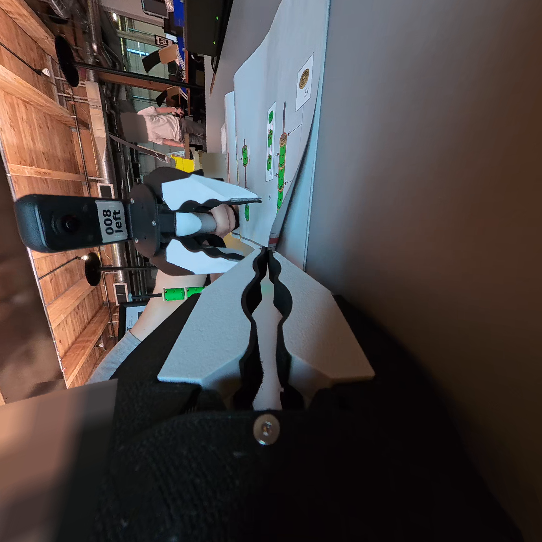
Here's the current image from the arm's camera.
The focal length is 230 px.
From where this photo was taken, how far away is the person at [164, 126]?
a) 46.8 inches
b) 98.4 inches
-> b
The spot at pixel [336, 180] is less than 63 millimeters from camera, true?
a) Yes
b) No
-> b
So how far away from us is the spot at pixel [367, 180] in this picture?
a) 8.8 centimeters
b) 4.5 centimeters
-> a
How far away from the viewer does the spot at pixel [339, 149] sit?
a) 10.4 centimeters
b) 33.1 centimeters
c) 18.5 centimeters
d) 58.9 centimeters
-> a
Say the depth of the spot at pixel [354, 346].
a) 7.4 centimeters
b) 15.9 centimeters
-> a
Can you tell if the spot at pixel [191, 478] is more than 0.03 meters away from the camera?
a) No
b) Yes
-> b
